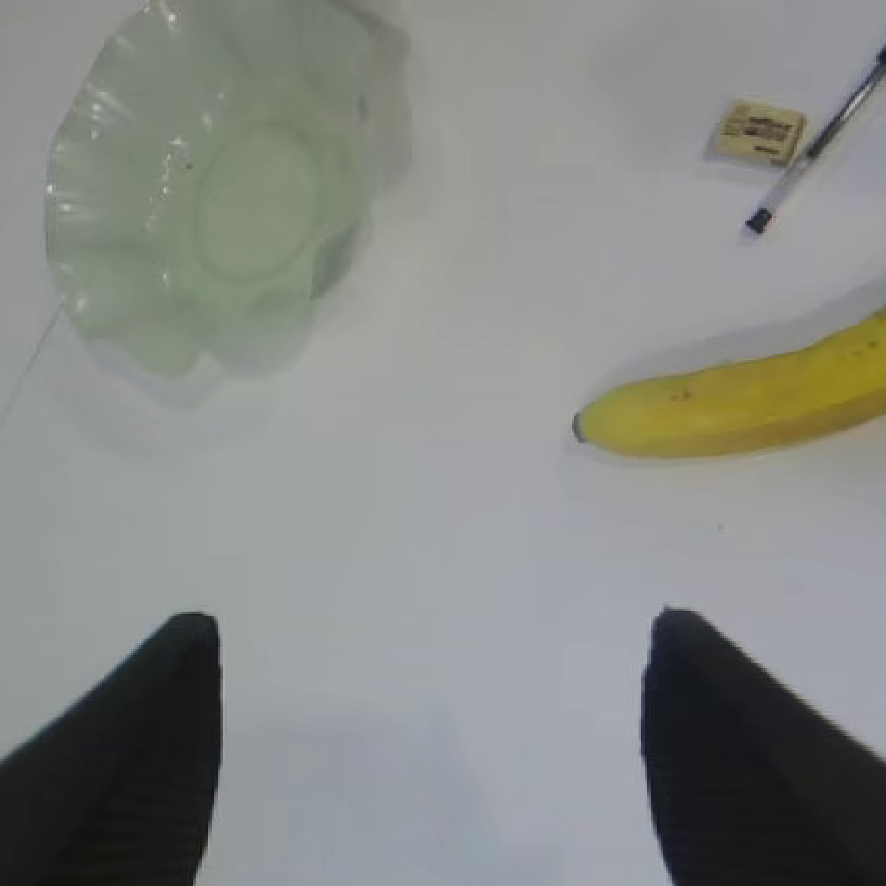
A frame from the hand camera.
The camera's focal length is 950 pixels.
[request] If the robot shifts sideways to the camera's left, does it go away from or toward the yellow banana?
a) toward b) away from
[reply] b
[request] Which way, left or right, should you tell someone standing behind the camera and facing the same way to turn so the yellow banana is straight ahead?
a) right b) left
[reply] a
